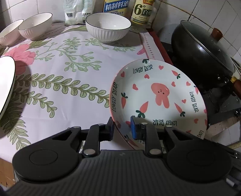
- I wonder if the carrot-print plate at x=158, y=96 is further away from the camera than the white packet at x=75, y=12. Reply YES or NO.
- NO
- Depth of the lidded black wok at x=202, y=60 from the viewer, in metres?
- Maybe 0.218 m.
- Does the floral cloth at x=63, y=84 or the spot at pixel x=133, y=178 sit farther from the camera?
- the floral cloth at x=63, y=84
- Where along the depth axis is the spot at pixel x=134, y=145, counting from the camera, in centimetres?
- 13.7 cm.
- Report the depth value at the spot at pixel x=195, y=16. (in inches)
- Close to 12.7 in.
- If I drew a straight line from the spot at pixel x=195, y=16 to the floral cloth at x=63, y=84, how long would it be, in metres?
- Around 0.547 m.
